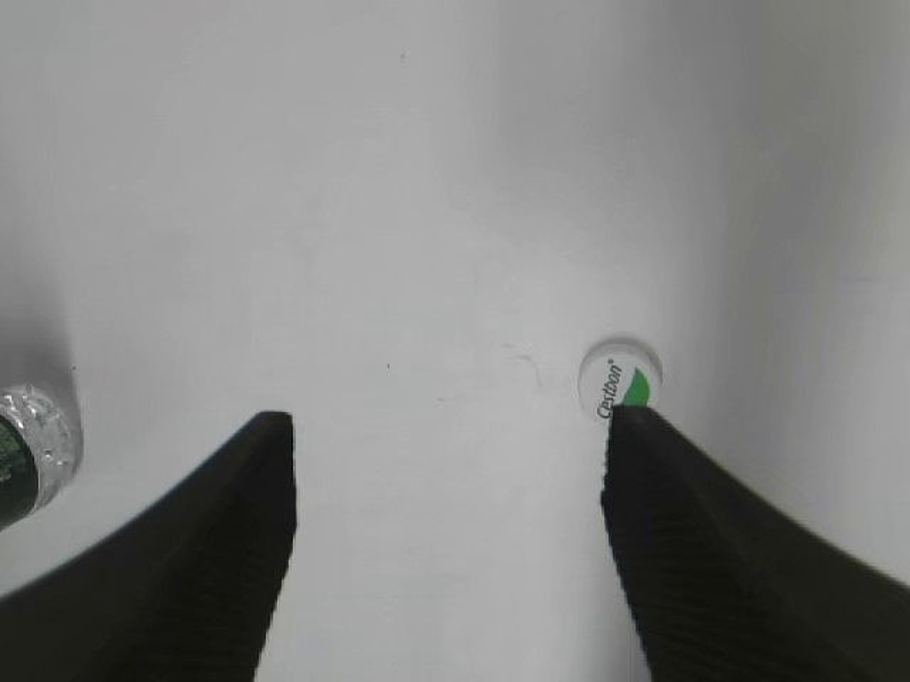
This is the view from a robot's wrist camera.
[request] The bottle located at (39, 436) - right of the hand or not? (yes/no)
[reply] No
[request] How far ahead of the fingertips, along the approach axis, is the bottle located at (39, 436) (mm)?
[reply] About 176 millimeters
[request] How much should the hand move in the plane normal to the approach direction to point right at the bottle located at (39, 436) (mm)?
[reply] Left: 186 millimeters / down: 111 millimeters
